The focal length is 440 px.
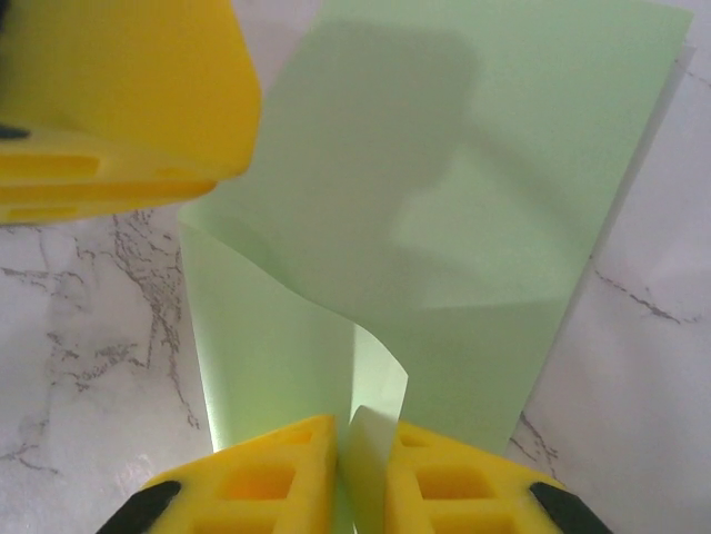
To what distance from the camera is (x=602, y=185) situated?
10.4 cm

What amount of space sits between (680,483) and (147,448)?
11.5 centimetres

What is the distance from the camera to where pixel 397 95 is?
0.401 feet

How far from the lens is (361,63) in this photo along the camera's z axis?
0.128m

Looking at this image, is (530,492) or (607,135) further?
(607,135)

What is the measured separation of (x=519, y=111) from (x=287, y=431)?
0.316 feet

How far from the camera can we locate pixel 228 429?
102mm

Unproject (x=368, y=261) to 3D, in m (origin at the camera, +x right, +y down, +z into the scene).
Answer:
(0.003, -0.002, 0.109)

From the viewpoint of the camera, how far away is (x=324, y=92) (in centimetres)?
12.7

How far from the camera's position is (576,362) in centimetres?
9.3

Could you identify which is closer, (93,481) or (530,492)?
(530,492)

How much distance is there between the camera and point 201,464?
6.9 centimetres

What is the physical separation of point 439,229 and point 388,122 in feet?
0.114

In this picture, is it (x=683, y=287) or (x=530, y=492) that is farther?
(x=683, y=287)

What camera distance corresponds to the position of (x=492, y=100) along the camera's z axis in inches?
4.58

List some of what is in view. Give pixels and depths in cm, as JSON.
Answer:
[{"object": "paper", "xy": [466, 166], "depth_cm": 11.2}]

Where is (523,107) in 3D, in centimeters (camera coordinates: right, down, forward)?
(4.4, -4.3, 11.4)

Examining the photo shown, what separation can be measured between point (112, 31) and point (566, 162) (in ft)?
0.330
